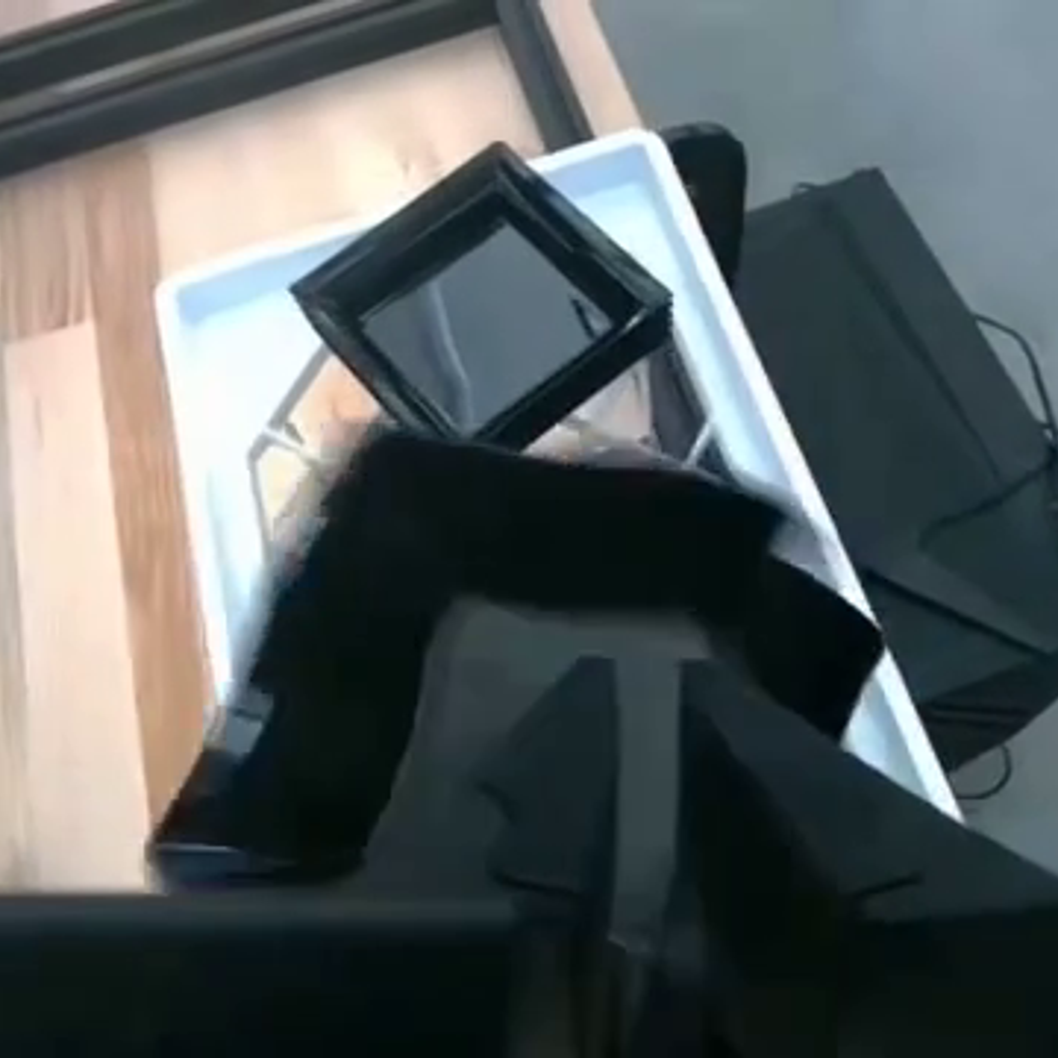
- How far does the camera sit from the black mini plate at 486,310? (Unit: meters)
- Around 0.22 meters.
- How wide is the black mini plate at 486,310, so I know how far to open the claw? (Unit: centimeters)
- Around 7 centimeters.
